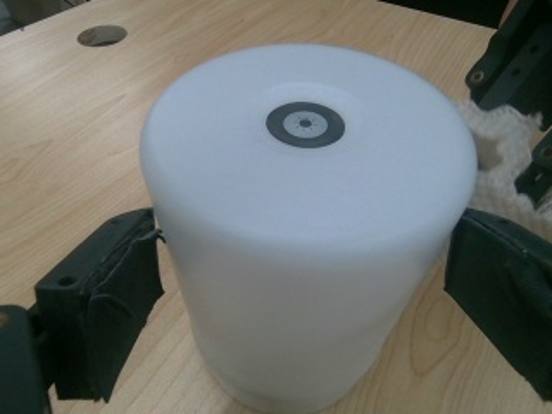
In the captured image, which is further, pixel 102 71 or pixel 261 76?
pixel 102 71

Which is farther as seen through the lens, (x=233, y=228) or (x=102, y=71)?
(x=102, y=71)

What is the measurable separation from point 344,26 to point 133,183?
0.29m

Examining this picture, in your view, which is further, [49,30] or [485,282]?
[49,30]

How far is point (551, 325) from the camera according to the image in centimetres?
6.6

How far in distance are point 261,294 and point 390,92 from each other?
55 millimetres

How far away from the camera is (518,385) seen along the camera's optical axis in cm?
16.9

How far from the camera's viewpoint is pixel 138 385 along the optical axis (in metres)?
0.16

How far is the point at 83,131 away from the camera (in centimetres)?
27.0

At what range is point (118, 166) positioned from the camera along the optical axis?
0.25m

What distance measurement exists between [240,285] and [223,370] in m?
0.07

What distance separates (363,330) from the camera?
87 millimetres

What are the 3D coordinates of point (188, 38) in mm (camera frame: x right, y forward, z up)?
(-88, 371, 169)

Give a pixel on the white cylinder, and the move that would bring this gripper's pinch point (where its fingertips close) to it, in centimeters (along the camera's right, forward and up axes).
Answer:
(307, 226), offset (-0.1, -4.9, 0.3)

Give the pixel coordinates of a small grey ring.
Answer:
(306,126)

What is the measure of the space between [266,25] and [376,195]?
0.38 meters

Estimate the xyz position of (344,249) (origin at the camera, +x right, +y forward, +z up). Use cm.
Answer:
(1.1, 6.3, -0.7)

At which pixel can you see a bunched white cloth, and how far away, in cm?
(511, 159), 13.8 cm

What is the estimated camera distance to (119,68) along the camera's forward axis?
13.03 inches

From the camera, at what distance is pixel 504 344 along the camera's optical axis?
79 millimetres
